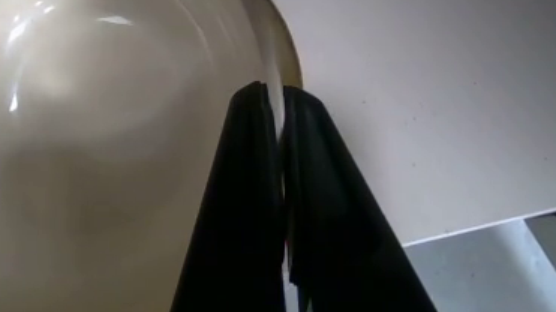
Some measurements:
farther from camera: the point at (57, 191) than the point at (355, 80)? no
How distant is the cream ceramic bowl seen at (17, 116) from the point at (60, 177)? Close to 2.9 centimeters.
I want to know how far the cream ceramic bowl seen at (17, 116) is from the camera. Approximately 17.6 centimeters.
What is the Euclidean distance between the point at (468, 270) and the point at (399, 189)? About 45.3 centimeters, straight-line.
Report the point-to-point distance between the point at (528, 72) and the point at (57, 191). Estimated: 19.0 centimeters.
